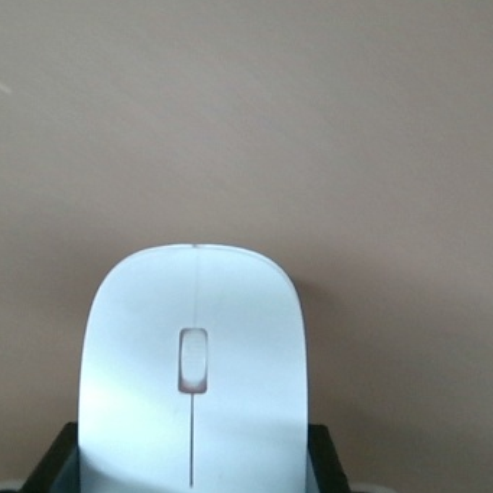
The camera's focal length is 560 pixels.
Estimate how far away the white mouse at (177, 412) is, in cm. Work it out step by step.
Real size ≈ 5.6 cm
Edge pixels: (78, 412), (305, 412)
Size in the image = 305 - 78 = 227 px
Depth = focal length × real size / size in the image = 560 × 5.6 / 227 = 13.8 cm
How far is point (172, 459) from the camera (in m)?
0.14
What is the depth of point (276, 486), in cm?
13.6
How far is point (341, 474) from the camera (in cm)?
12.6
